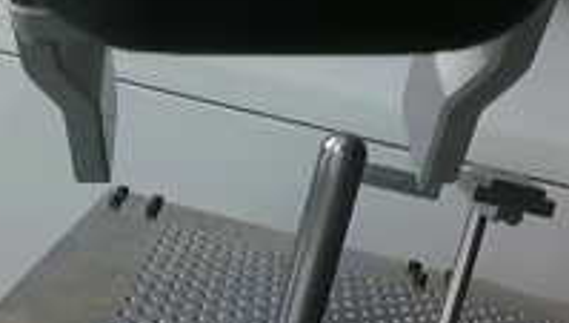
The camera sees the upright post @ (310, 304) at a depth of 22.1 centimetres.
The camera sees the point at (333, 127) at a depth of 117.5 centimetres.
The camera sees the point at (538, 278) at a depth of 120.4 centimetres.
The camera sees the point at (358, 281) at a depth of 63.5 centimetres.
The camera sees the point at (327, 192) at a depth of 21.4 centimetres.
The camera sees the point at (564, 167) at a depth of 125.8 centimetres.
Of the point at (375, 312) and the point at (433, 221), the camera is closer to the point at (375, 312).
